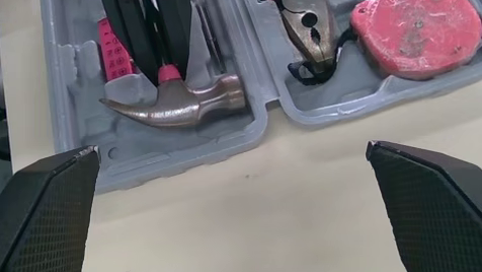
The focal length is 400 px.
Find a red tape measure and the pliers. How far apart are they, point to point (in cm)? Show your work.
Red tape measure: at (417, 25), depth ≈ 20.7 cm
Pliers: at (306, 4), depth ≈ 22.9 cm
Difference in the image plane ≈ 5.5 cm
Depth difference = 22.9 − 20.7 = 2.2 cm
Straight-line distance = √(difference in the image plane² + depth difference²) = √(5.5² + 2.2²) = 5.9 cm
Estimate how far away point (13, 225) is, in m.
0.062
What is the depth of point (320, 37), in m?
0.221
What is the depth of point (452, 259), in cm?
6.8
